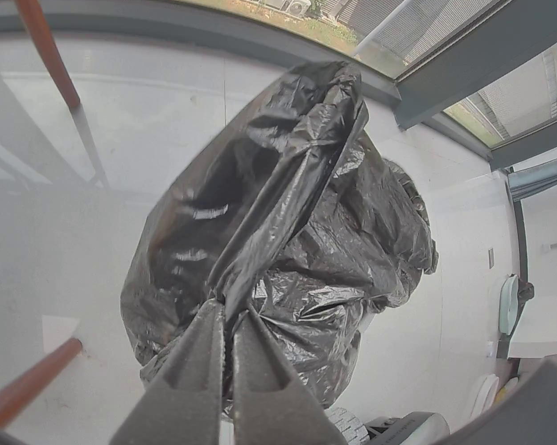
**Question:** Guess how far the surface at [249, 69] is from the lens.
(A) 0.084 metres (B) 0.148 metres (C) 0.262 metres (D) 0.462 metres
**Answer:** D

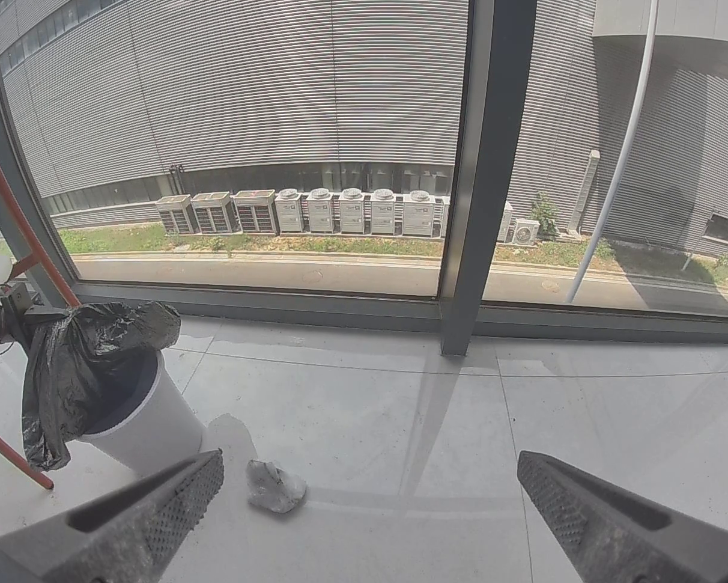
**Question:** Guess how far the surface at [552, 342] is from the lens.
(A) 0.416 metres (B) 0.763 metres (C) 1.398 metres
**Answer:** B

